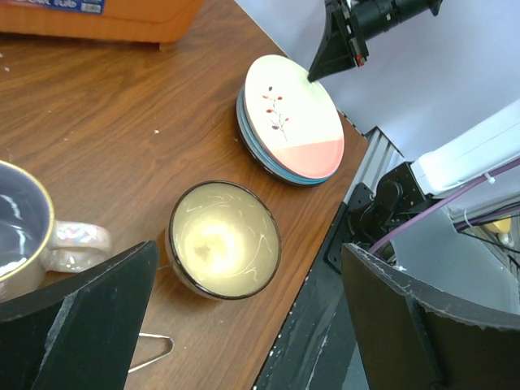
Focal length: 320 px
**Suppose the lavender mug and a cup placed at the exact middle of the image trade positions. Which way does the cup travel, right or left?**
left

**After the wrist spins the camera 360 degrees about its viewing axis, where does the lavender mug appear, right or left?**
left

